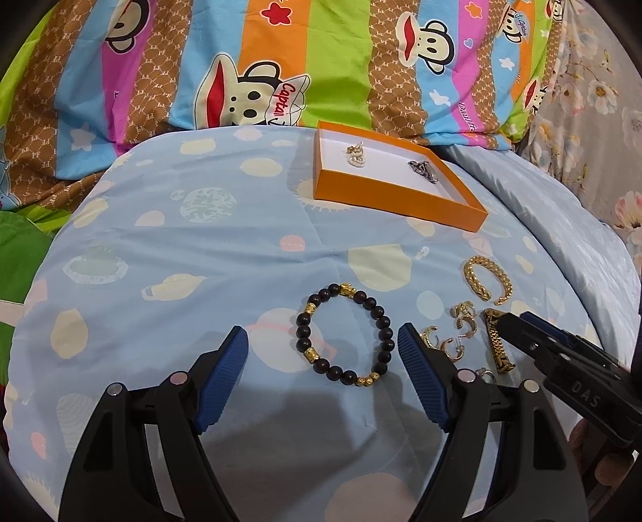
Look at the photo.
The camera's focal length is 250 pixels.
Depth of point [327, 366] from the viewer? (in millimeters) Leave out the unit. 123
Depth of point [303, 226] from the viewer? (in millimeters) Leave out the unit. 204
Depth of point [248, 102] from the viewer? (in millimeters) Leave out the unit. 363
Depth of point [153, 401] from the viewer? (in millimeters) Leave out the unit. 60
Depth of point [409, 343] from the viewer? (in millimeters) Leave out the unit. 101
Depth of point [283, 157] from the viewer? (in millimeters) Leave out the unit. 291
